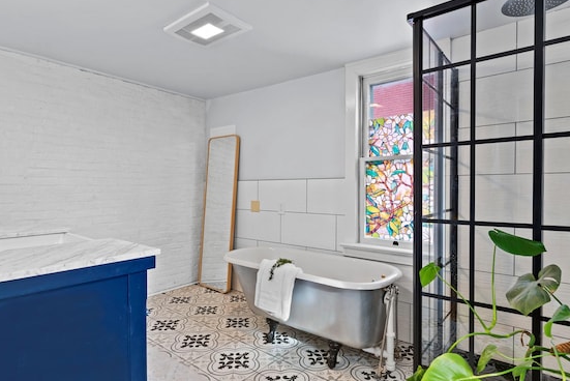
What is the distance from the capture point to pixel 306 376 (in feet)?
7.30

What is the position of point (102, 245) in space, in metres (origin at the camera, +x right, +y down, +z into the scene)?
(-0.74, 0.22, 1.34)

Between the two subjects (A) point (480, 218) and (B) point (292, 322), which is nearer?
(A) point (480, 218)

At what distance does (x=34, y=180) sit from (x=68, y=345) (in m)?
2.25

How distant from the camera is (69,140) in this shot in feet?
9.84

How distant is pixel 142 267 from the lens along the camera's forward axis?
1279 mm

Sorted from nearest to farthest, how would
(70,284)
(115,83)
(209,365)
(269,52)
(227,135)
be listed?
(70,284)
(209,365)
(269,52)
(115,83)
(227,135)

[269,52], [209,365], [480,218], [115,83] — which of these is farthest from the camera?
[115,83]

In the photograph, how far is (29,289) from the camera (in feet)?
3.36

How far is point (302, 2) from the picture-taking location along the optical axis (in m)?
2.01

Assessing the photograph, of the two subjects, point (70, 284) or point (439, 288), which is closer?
point (70, 284)

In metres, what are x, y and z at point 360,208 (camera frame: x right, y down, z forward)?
(0.66, 0.16, 3.00)

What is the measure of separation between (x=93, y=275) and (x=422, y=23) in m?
1.73

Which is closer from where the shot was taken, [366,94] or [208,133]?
[366,94]

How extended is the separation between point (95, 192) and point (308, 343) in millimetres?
2395

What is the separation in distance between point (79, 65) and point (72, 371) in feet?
9.24

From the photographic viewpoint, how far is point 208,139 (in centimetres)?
423

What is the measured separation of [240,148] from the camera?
12.9 ft

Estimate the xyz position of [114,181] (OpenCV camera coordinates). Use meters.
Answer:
(-1.72, -0.09, 3.32)

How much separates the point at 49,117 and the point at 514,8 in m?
3.36

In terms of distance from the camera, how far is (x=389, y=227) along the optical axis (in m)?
2.87

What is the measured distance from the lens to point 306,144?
3358 millimetres

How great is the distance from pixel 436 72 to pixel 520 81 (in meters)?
0.40
